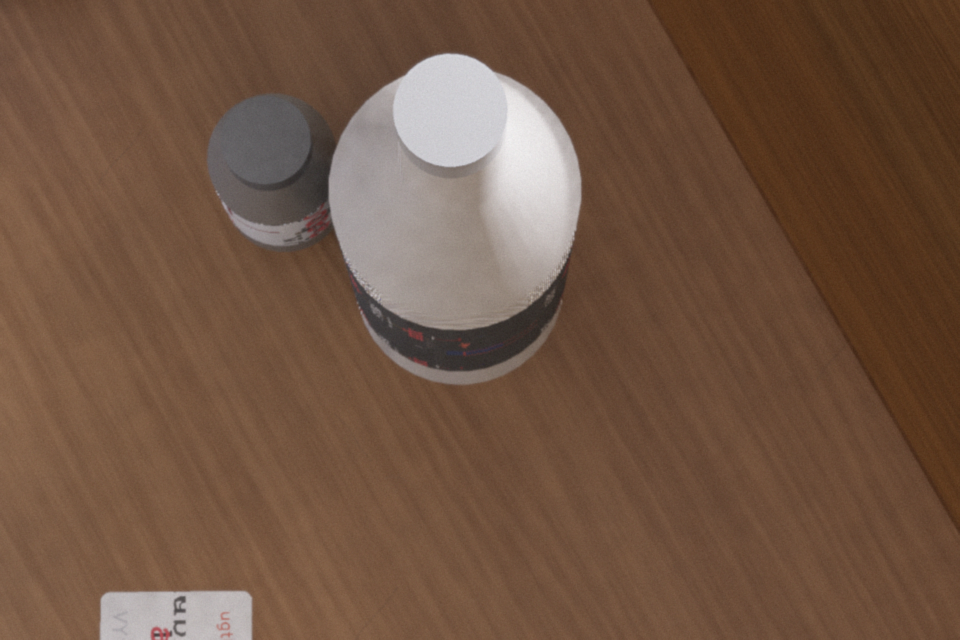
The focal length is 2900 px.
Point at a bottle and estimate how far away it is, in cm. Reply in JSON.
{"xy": [456, 219], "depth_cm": 82.4}
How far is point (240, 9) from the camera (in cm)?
107.1
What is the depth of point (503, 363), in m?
1.017
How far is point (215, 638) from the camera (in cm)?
103.9
